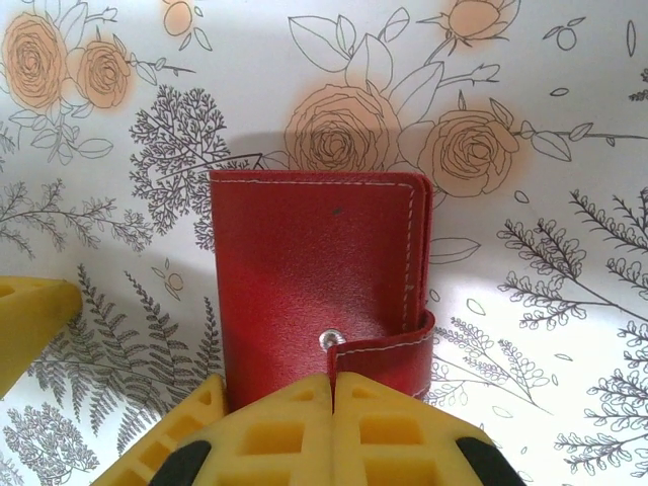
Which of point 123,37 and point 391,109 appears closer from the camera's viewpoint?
point 391,109

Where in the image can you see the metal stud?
(325, 339)

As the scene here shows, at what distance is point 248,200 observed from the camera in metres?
0.122

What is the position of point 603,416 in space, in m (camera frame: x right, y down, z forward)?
(0.084, 0.053, 0.119)

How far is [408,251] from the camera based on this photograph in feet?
0.364

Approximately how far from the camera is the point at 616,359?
11.5 cm

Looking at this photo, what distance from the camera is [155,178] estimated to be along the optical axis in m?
0.161

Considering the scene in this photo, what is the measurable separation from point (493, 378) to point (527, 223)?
52mm

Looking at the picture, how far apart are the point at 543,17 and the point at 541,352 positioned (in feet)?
0.318

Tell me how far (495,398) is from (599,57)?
0.105m

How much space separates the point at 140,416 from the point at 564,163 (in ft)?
0.681

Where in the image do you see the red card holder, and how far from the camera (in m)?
(314, 274), 0.120 m

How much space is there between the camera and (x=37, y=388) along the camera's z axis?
0.216 meters

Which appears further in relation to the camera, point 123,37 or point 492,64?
point 123,37

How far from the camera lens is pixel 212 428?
2.65 inches

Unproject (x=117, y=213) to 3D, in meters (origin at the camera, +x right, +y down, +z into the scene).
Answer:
(-0.092, -0.013, 0.172)

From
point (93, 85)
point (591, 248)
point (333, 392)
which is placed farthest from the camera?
point (93, 85)

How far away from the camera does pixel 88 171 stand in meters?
0.174

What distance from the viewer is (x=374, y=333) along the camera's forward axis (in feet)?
0.392
